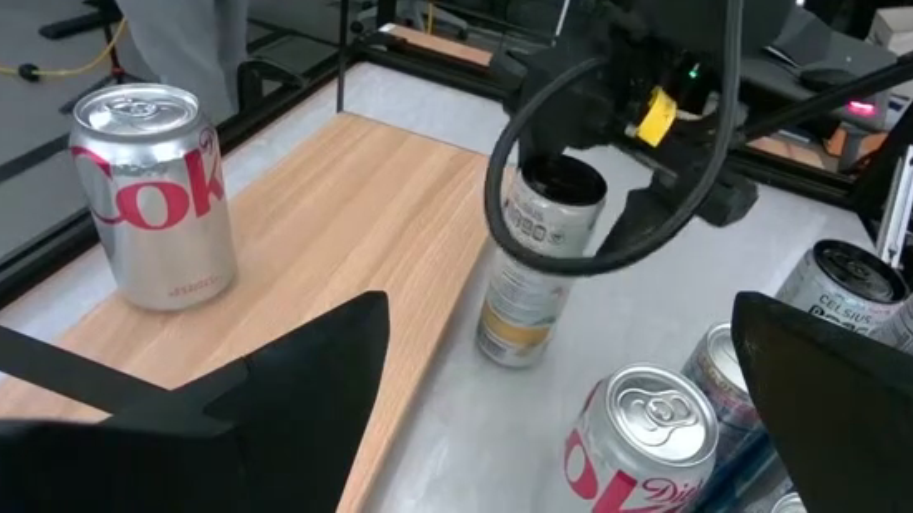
Query: Left or right: which direction should I push the soda can near [844, 286] to close its gap with the photo's centre line?
a) left
b) right
Result: a) left
Query: On a centred gripper, which side is a bumper pad against the soda can near [844, 286] least needed, right or left?
a) left
b) right
Result: a) left
Query: If the gripper swept sideways toward the Diet Coke can near [641, 439], which of its sides, left or right, would the gripper reach last, as seen from the camera?
a) right
b) left
Result: a) right
Query: If paint floods the photo upward from the bottom, does the soda can near [844, 286] stay clear of it longer than the Diet Coke can near [641, 439]?
a) yes
b) no
Result: a) yes
